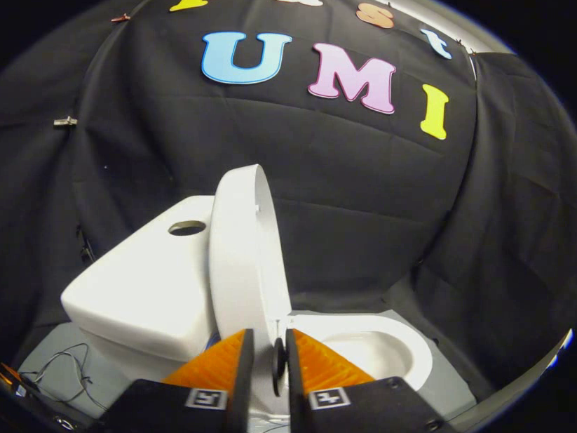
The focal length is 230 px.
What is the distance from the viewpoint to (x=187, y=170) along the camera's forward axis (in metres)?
0.754

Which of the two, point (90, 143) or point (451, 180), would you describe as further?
point (451, 180)

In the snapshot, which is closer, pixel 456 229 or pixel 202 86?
pixel 202 86

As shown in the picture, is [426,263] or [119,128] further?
[426,263]

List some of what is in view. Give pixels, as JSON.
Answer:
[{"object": "grey floor", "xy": [57, 356]}, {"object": "bowl", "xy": [378, 346]}, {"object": "tank", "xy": [147, 283]}, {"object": "toilet lid", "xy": [238, 255]}]

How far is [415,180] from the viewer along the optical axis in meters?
0.916

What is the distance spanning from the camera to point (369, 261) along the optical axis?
1053mm

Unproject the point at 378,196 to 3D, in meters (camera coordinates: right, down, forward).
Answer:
(0.381, -0.100, 0.915)

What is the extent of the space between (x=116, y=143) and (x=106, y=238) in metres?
0.499

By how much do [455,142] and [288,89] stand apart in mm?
863

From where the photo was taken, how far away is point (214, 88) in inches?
26.04

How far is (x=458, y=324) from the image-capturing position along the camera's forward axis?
88.4 cm

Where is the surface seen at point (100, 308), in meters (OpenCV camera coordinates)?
(-0.134, 0.072, 0.110)

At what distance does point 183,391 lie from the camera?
56mm

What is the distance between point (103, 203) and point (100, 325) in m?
0.926

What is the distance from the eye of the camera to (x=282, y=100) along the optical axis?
28.26 inches

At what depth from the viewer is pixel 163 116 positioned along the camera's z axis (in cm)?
65.8

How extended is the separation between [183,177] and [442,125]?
118.2 cm
